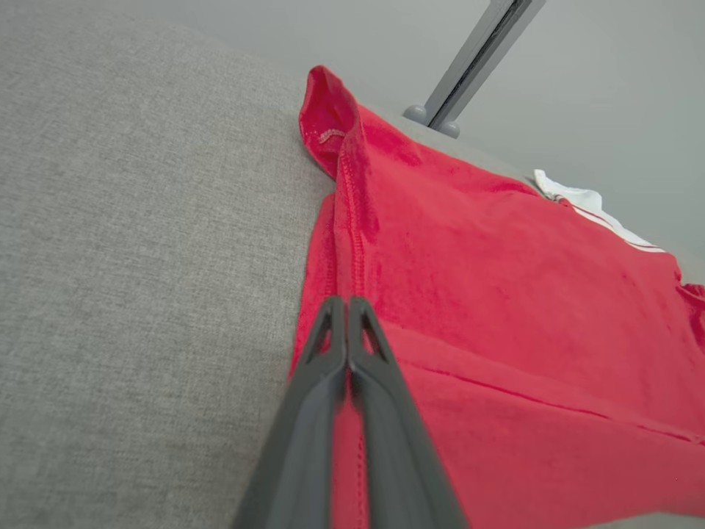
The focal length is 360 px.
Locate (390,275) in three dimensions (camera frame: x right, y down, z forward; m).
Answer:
(0.021, 0.006, 0.197)

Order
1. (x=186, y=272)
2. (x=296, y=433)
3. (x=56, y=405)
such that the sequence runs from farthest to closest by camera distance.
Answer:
(x=186, y=272) > (x=56, y=405) > (x=296, y=433)

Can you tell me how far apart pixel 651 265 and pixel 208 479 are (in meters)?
0.42

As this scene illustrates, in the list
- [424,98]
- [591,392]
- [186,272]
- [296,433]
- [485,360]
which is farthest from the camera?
[424,98]

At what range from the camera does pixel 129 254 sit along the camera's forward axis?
153mm

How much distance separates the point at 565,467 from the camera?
17.0 centimetres

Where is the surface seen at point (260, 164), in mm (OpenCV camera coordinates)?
(-54, -59, 215)

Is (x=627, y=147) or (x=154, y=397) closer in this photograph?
(x=154, y=397)

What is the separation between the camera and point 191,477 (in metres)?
0.12

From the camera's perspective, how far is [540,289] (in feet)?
0.81

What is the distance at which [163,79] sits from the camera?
0.23 m

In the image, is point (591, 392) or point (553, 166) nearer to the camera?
point (591, 392)

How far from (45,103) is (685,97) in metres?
0.89

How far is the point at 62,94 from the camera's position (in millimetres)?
191

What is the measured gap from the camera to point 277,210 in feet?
0.65

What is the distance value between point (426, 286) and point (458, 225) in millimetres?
66

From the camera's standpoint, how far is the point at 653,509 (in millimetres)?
183

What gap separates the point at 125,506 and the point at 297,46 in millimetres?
649

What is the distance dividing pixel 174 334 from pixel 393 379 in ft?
0.34

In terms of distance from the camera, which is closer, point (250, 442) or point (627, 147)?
point (250, 442)

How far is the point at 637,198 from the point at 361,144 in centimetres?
87.1

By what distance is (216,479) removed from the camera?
0.395 ft

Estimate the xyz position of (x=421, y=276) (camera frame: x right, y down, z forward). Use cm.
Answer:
(4.0, 0.7, 20.6)
